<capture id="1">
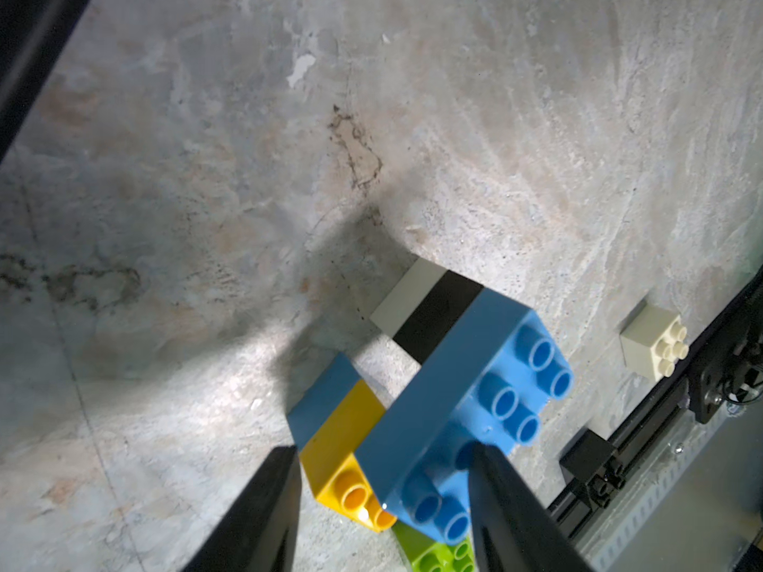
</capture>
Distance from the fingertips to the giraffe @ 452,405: 2.4cm.
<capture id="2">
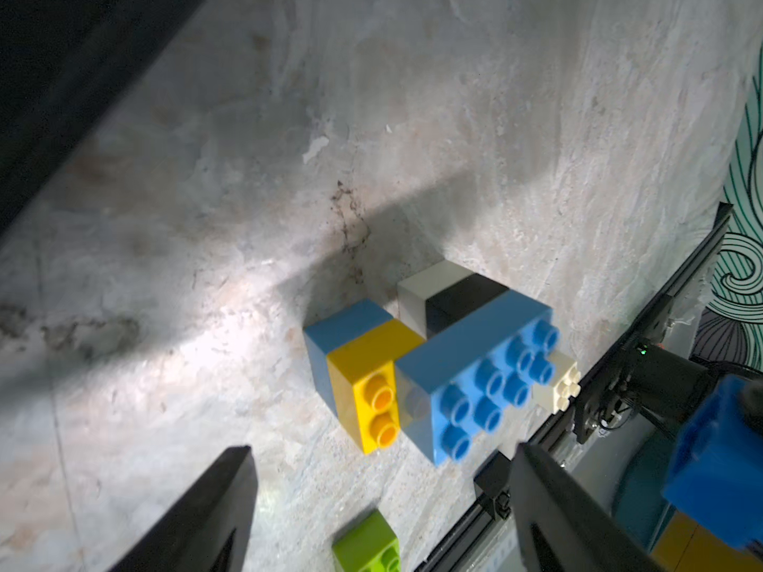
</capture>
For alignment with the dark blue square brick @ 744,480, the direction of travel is right.
